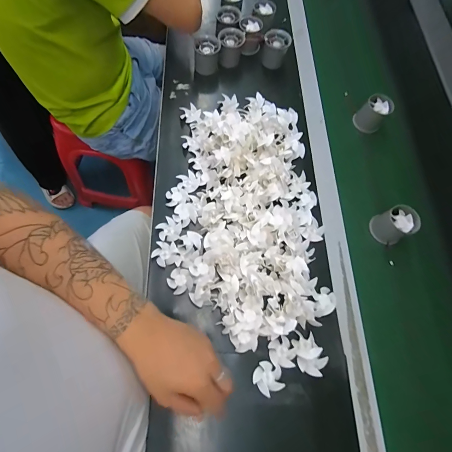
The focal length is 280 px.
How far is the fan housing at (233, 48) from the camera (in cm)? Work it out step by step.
Opposite edges: (230, 27), (233, 68)
Actual span ≈ 9.1 cm
Span in the image = √((233 − 230)² + (68 − 27)²) = 41 px
Distance = focal length × actual span ÷ span in the image = 280 × 9.1 ÷ 41 = 62.1 cm
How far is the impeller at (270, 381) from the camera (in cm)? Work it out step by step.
Opposite edges: (259, 362), (282, 389)
Actual span ≈ 5.1 cm
Span in the image = √((282 − 259)² + (389 − 362)²) = 35 px
Distance = focal length × actual span ÷ span in the image = 280 × 5.1 ÷ 35 = 40.8 cm
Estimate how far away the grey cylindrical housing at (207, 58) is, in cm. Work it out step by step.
Opposite edges: (206, 35), (207, 76)
Actual span ≈ 9.2 cm
Span in the image = √((207 − 206)² + (76 − 35)²) = 41 px
Distance = focal length × actual span ÷ span in the image = 280 × 9.2 ÷ 41 = 62.8 cm
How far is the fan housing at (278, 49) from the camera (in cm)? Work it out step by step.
Opposite edges: (275, 28), (275, 70)
Actual span ≈ 9.3 cm
Span in the image = 70 − 28 = 42 px
Distance = focal length × actual span ÷ span in the image = 280 × 9.3 ÷ 42 = 62.0 cm
